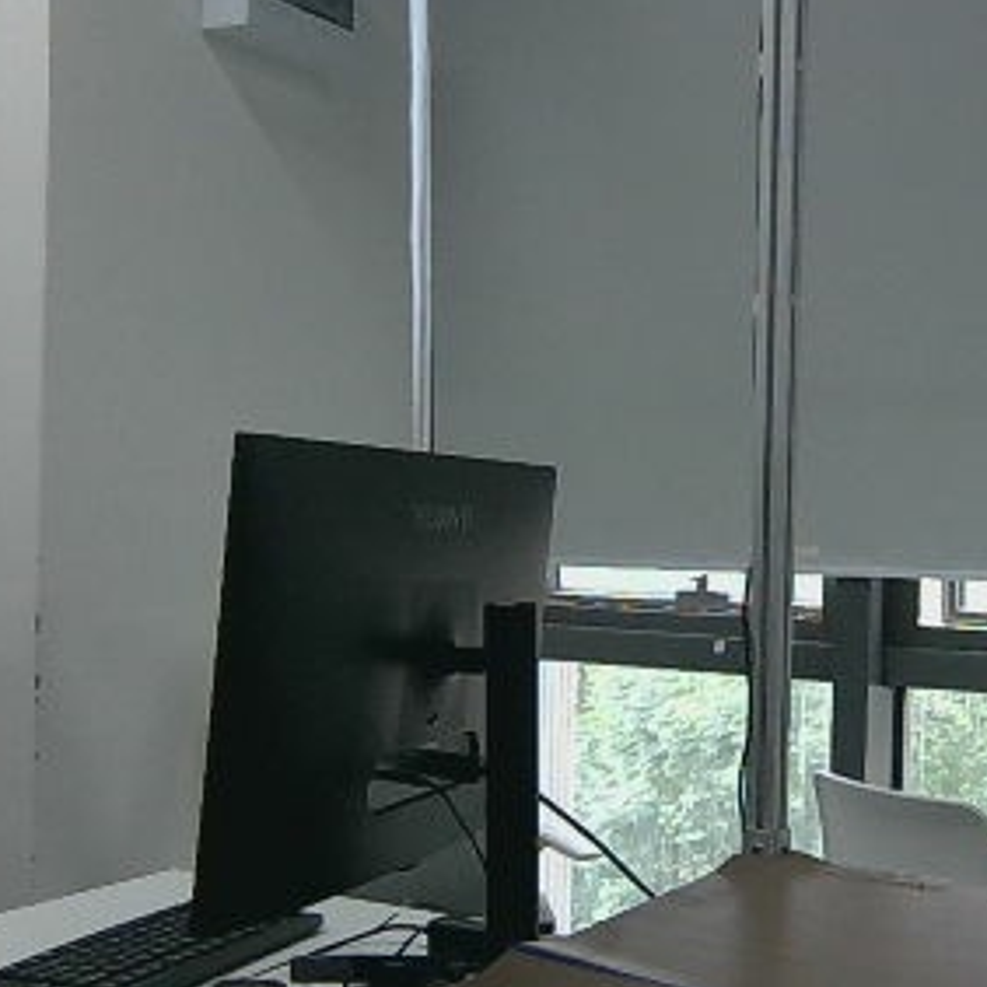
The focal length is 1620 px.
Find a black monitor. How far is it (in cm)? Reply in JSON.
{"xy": [372, 747], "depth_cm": 116.9}
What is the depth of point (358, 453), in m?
1.12
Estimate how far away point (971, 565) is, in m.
2.65
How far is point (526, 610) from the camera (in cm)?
121.7
